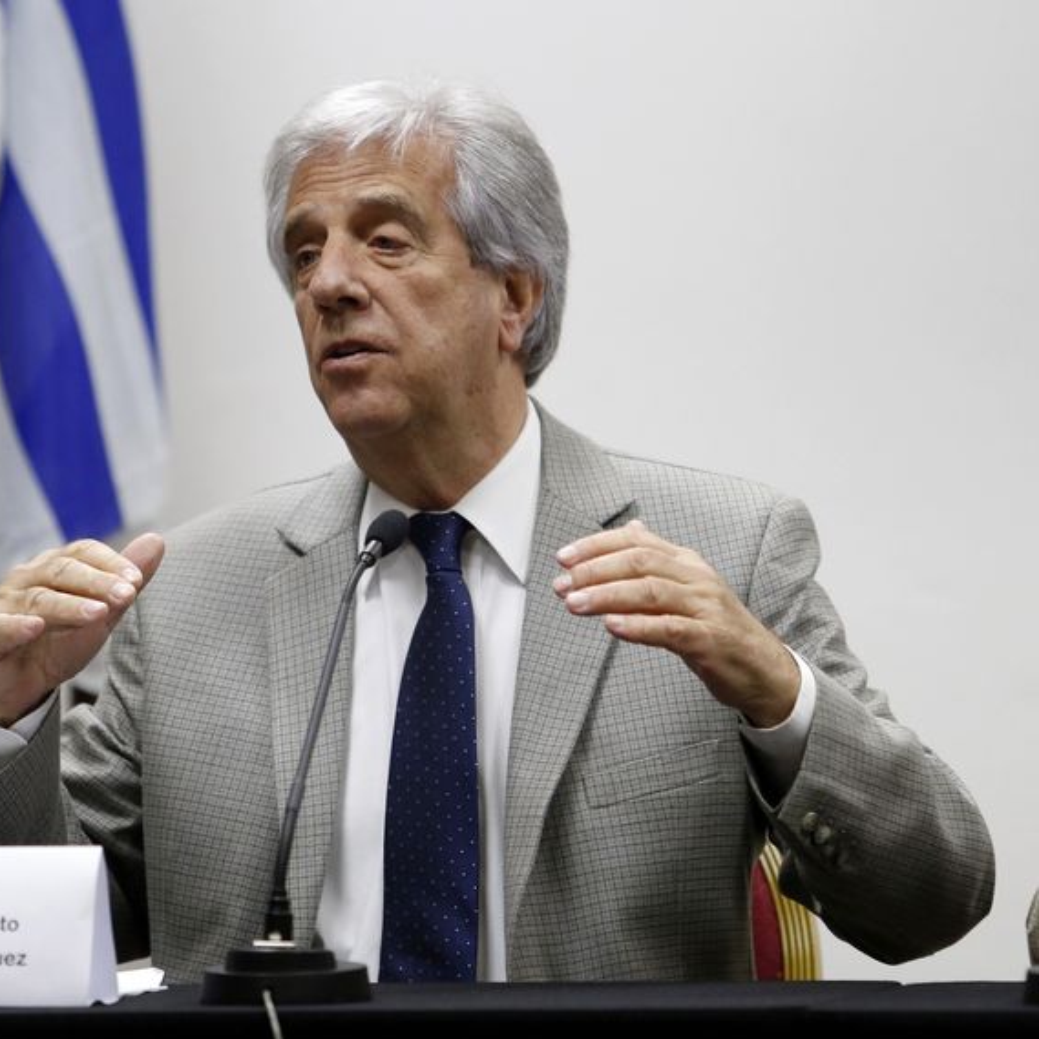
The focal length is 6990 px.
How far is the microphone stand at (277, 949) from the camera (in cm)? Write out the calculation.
Opposite edges: (383, 512), (339, 1003)
Physical size ≈ 30.8 cm
Apparent size = √((383 − 339)² + (1003 − 512)²) = 493 px
Depth = focal length × physical size / apparent size = 6990 × 30.8 / 493 = 436.7 cm
